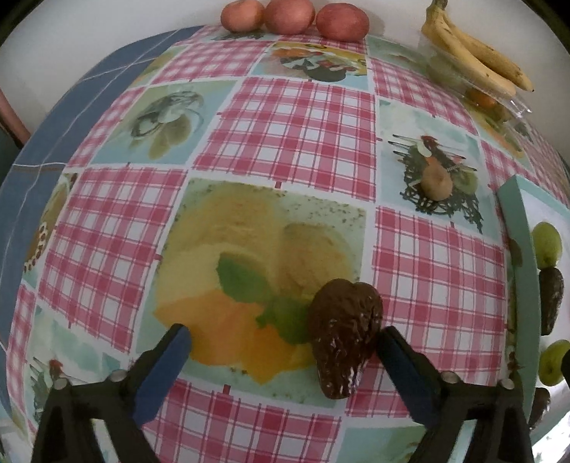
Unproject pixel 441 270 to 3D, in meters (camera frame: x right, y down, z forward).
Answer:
(0.099, 0.021, 0.124)

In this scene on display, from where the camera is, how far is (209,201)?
140 millimetres

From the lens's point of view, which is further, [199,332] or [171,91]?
[171,91]

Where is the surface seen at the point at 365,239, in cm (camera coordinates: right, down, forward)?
(4.6, 0.4, 13.1)

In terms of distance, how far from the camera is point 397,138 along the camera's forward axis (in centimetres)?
16.7

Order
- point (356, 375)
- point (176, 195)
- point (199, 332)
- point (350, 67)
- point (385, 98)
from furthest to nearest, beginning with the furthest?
point (350, 67), point (385, 98), point (176, 195), point (199, 332), point (356, 375)

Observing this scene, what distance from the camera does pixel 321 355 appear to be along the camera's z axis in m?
0.088

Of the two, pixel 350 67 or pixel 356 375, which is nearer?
pixel 356 375

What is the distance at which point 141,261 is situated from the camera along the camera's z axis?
123 millimetres

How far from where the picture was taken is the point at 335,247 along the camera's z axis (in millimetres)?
129

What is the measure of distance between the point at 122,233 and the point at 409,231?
0.187 m

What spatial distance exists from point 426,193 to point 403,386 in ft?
0.414

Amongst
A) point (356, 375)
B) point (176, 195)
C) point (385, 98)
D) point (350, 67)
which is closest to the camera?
point (356, 375)

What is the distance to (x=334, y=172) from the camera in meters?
0.150

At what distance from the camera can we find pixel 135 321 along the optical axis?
109 millimetres

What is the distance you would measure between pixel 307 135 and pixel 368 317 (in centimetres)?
13.1

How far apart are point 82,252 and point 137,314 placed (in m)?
0.074

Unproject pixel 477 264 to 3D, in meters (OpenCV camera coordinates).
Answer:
(0.137, 0.018, 0.125)

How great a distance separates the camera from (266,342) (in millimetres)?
107

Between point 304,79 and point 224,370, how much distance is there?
241 mm

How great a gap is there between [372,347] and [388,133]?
0.160 m

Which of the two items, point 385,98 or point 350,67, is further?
point 350,67

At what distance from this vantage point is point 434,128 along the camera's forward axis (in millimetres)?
174
